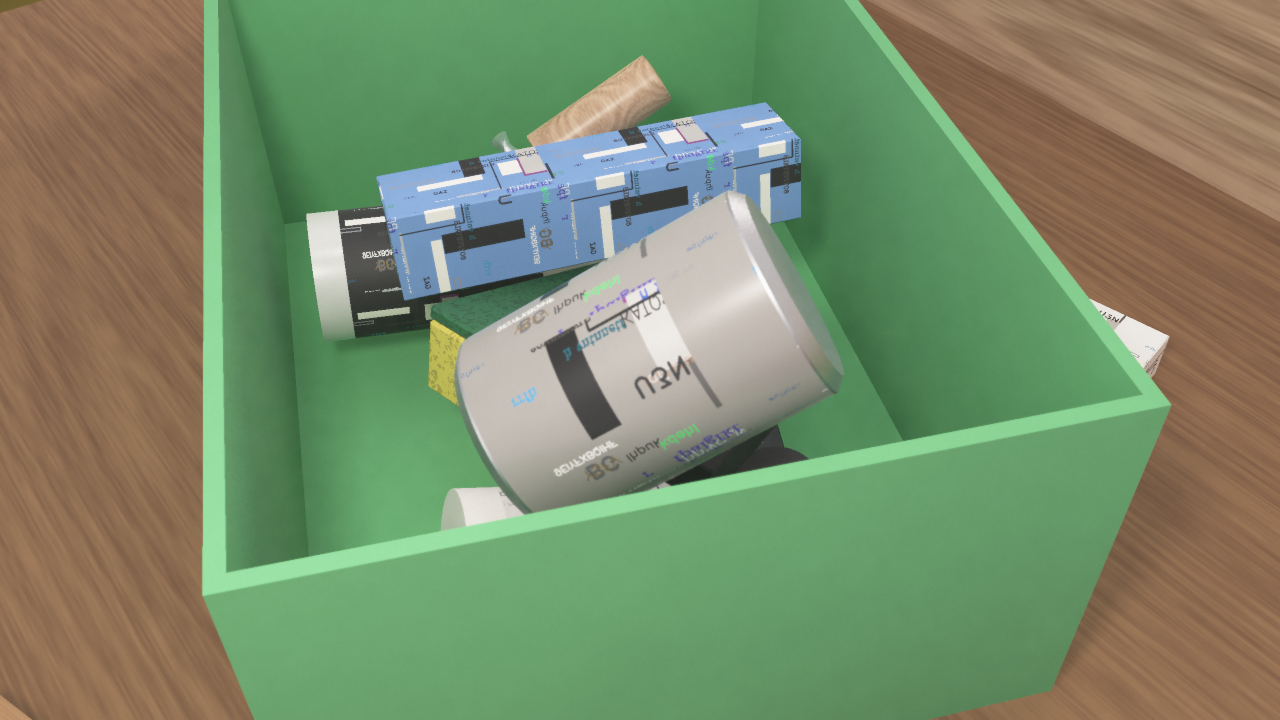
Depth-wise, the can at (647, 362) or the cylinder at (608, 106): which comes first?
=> the can
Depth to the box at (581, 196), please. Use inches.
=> roughly 21.3 inches
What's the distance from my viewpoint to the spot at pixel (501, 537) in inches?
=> roughly 14.2 inches
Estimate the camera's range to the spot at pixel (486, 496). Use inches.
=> roughly 17.8 inches
